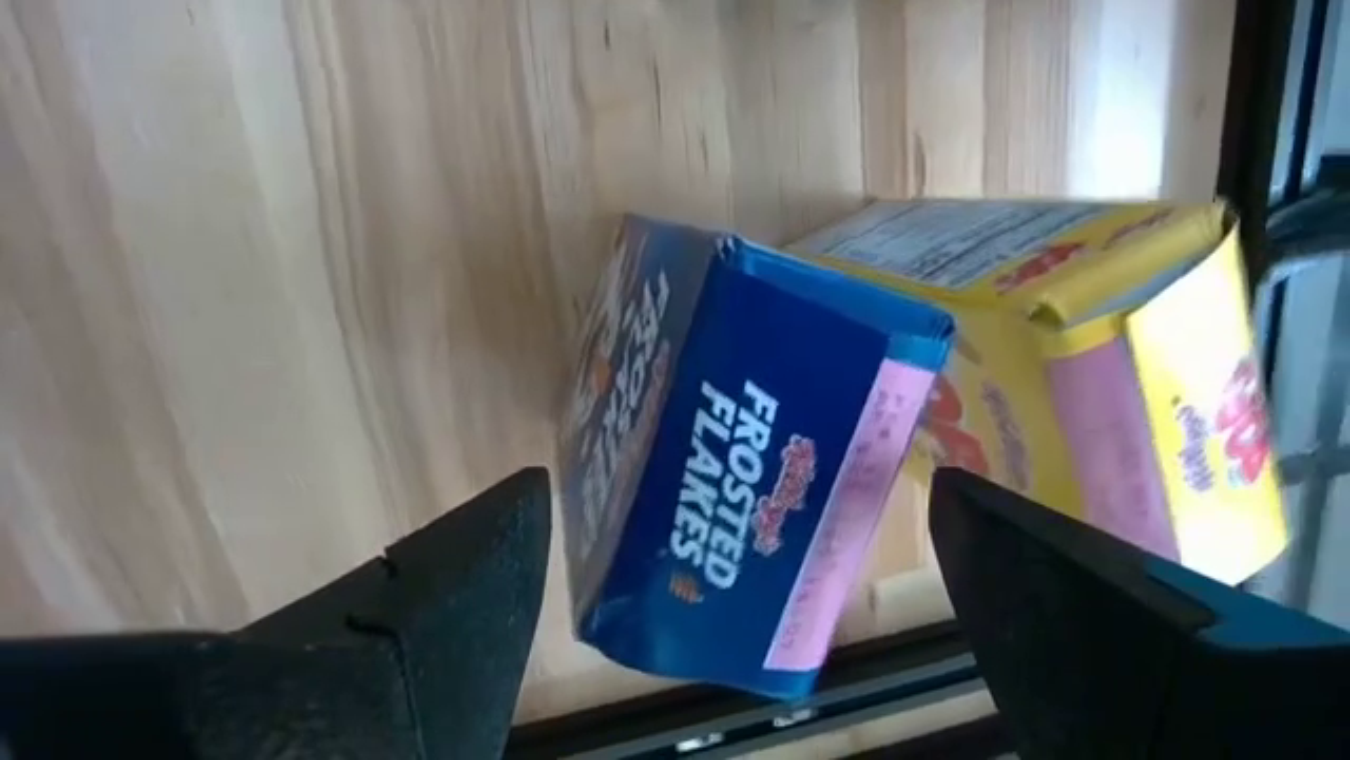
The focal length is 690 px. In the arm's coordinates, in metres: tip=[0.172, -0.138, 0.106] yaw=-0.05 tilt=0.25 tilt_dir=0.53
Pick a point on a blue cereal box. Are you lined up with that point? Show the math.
Blue cereal box: pixel (728, 507)
Spot straight below the gripper: (754, 499)
Offset right in the image ≈ -0.006 m
Offset up in the image ≈ 0.003 m
Image right, in the arm's axes = (cos(yaw), sin(yaw)) = (cos(-0.05), sin(-0.05)) = (0.999, -0.050)
Image up, in the arm's axes = (-sin(yaw), cos(yaw)) = (0.050, 0.999)
Move = offset right × image right + offset up × image up = -0.006 × (0.999, -0.050) + 0.003 × (0.050, 0.999) = (-0.006, 0.003) m
New position = tip + move = (0.172, -0.138) + (-0.006, 0.003) = (0.166, -0.135) m
Distance to move = √((-0.006)² + 0.003²) = 0.007 m
Lined up (within 0.02 m)? 0.007 < 0.02, so yes
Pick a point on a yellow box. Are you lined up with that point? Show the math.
Yellow box: pixel (1097, 381)
Spot straight below the gripper: (754, 499)
Offset right in the image ≈ 0.056 m
Offset up in the image ≈ 0.018 m
Image right, in the arm's axes = (cos(yaw), sin(yaw)) = (cos(-0.05), sin(-0.05)) = (0.999, -0.050)
Image up, in the arm's axes = (-sin(yaw), cos(yaw)) = (0.050, 0.999)
Move = offset right × image right + offset up × image up = 0.056 × (0.999, -0.050) + 0.018 × (0.050, 0.999) = (0.057, 0.015) m
New position = tip + move = (0.172, -0.138) + (0.057, 0.015) = (0.229, -0.123) m
Distance to move = √(0.057² + 0.015²) = 0.059 m
Lined up (within 0.02 m)? 0.059 ≥ 0.02, so no
